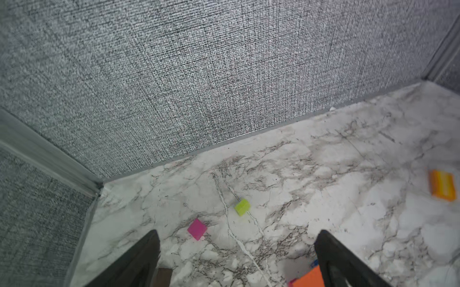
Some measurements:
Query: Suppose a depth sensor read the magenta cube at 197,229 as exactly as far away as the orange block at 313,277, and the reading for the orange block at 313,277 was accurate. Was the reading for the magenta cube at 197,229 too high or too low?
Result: too low
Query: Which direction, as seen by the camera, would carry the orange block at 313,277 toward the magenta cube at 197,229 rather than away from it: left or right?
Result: left
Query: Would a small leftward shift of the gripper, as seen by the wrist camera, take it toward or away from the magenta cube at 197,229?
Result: toward
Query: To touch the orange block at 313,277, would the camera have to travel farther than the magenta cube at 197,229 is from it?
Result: no
